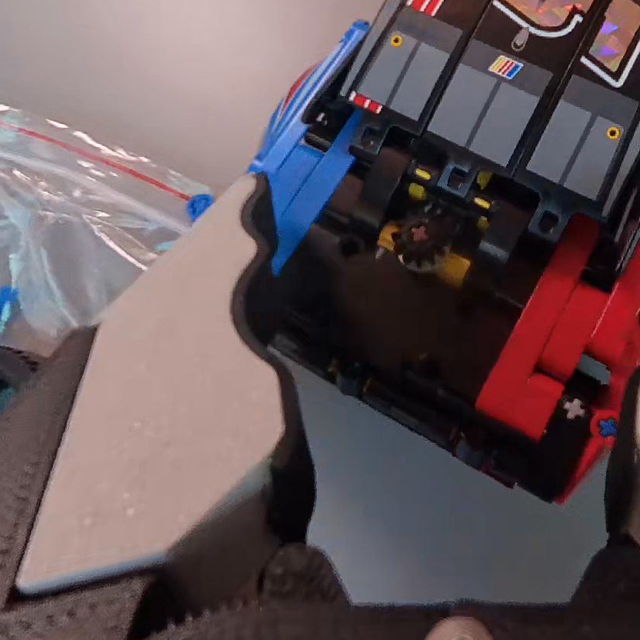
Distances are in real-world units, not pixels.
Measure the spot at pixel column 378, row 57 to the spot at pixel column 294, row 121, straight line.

2.9 cm.

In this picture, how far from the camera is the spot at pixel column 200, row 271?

10.6 cm.

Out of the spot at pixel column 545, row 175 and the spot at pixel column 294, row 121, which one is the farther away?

The spot at pixel column 294, row 121.

